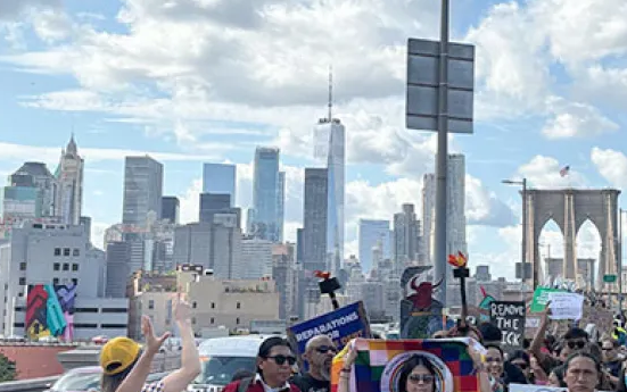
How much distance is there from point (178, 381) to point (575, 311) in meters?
12.2

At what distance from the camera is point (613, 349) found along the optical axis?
52.5ft

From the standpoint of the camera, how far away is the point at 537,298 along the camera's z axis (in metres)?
18.5

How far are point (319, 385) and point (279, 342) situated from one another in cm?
147

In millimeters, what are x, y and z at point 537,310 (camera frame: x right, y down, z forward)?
(4489, 2303, 19519)

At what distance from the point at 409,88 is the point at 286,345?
7.21 metres

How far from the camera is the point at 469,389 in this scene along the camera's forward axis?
6106 mm

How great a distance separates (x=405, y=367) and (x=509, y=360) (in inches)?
141

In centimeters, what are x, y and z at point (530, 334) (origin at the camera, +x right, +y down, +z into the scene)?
(495, 317, 2221)

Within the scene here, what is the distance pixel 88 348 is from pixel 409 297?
7036cm

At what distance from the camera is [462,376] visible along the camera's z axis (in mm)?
6128

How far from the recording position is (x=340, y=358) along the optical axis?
21.1ft

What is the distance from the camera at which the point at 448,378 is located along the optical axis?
6114 mm

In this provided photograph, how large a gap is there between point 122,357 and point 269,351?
3.90ft

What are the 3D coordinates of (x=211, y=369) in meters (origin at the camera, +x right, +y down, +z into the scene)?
(-1.51, 2.59, 14.72)

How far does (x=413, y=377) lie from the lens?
5.85m

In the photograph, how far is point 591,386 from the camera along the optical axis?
559cm

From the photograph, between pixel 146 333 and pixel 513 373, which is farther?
pixel 513 373

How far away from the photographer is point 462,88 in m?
12.8
